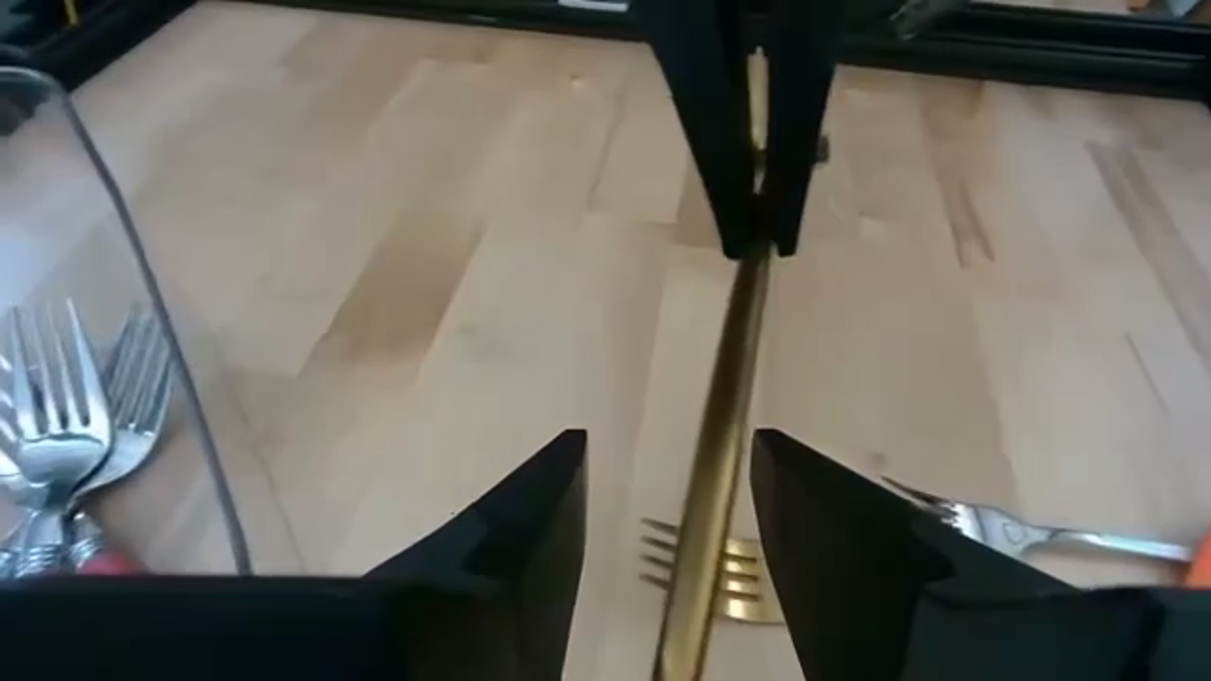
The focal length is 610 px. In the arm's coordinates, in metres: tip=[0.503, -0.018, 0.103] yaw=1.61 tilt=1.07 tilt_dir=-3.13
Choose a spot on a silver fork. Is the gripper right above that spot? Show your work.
Silver fork: pixel (61, 415)
Going straight down, the gripper lands at: (631, 634)
Offset right in the picture ≈ -0.205 m
Offset up in the picture ≈ 0.068 m
Picture right, in the arm's axes = (cos(yaw), sin(yaw)) = (cos(1.61), sin(1.61)) = (-0.039, 0.999)
Picture up, in the arm's axes = (-sin(yaw), cos(yaw)) = (-0.999, -0.039)
Move = offset right × picture right + offset up × picture up = -0.205 × (-0.039, 0.999) + 0.068 × (-0.999, -0.039) = (-0.060, -0.207) m
New position = tip + move = (0.503, -0.018) + (-0.060, -0.207) = (0.443, -0.225) m
Length of the move = √((-0.060)² + (-0.207)²) = 0.216 m
Lined up (within 0.02 m)? 0.216 ≥ 0.02, so no
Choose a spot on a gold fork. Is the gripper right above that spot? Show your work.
Gold fork: pixel (746, 604)
Going straight down, the gripper lands at: (631, 634)
Offset right in the picture ≈ 0.036 m
Offset up in the picture ≈ 0.008 m
Picture right, in the arm's axes = (cos(yaw), sin(yaw)) = (cos(1.61), sin(1.61)) = (-0.039, 0.999)
Picture up, in the arm's axes = (-sin(yaw), cos(yaw)) = (-0.999, -0.039)
Move = offset right × picture right + offset up × picture up = 0.036 × (-0.039, 0.999) + 0.008 × (-0.999, -0.039) = (-0.009, 0.036) m
New position = tip + move = (0.503, -0.018) + (-0.009, 0.036) = (0.494, 0.018) m
Length of the move = √((-0.009)² + 0.036²) = 0.037 m
Lined up (within 0.02 m)? 0.037 ≥ 0.02, so no
